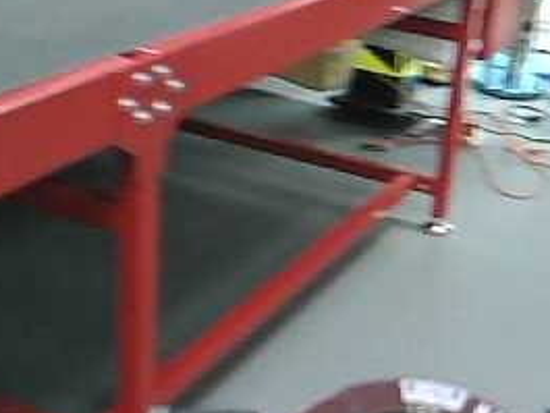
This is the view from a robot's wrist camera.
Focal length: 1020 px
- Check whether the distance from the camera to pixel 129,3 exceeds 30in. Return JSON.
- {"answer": true}
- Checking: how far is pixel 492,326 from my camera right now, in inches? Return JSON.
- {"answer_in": 91.8}
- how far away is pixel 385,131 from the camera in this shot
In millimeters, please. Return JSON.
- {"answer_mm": 3551}
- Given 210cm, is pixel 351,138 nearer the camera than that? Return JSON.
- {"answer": false}
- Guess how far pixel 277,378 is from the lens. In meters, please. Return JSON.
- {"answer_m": 2.120}
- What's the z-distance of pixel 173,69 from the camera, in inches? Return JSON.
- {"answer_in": 43.7}
